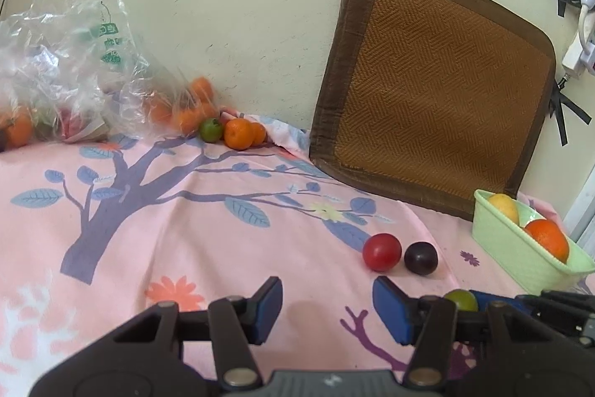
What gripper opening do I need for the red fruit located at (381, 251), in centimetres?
3.0 cm.

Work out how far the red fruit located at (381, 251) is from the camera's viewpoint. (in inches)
8.7 in.

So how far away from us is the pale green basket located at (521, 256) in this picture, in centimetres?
29.1 cm.

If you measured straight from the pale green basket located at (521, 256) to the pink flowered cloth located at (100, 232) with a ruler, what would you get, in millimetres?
376 mm.

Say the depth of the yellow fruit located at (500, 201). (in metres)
0.339 m.

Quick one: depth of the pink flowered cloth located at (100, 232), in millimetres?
155 mm.

